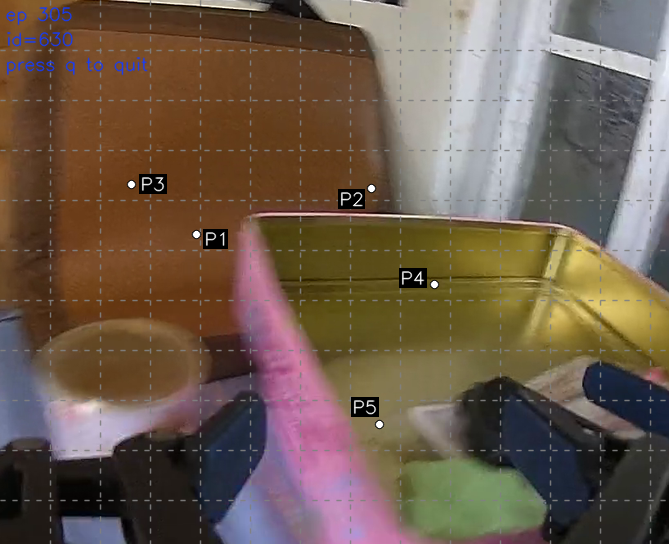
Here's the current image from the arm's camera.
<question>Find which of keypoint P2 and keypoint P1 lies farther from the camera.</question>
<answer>That would be keypoint P2.</answer>
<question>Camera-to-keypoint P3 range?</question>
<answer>Somewhere near 48.3 centimetres.</answer>
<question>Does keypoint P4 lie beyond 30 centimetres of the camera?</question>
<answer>yep</answer>
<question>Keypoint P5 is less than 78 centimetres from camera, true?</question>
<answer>yep</answer>
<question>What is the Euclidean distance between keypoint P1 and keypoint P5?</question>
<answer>The distance is about 25.3 centimetres.</answer>
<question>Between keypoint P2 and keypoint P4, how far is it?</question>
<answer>Estimated: 14.2 centimetres.</answer>
